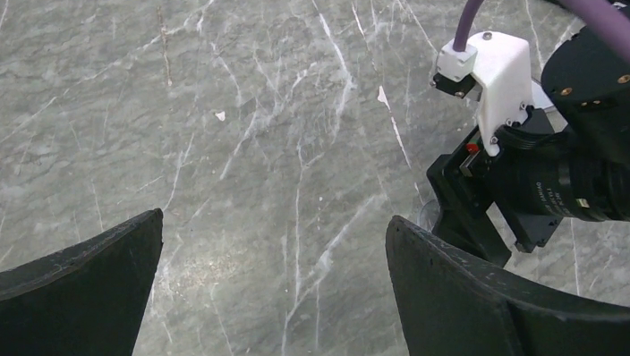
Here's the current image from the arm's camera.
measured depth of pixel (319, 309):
36.4 centimeters.
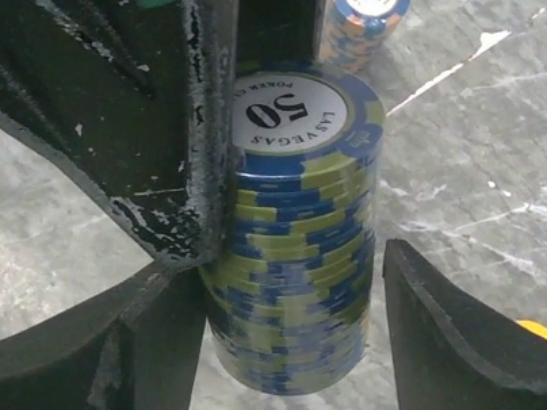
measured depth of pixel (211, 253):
10.5 centimeters.
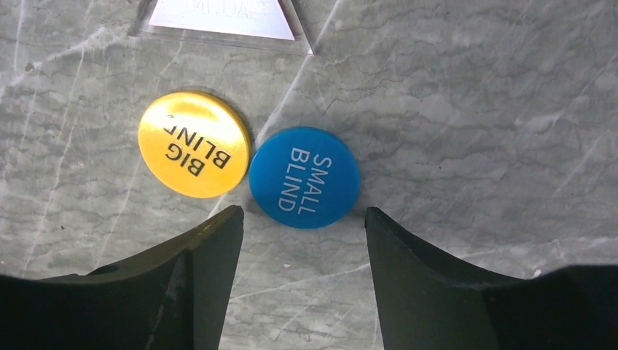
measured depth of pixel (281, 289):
18.0 centimeters.
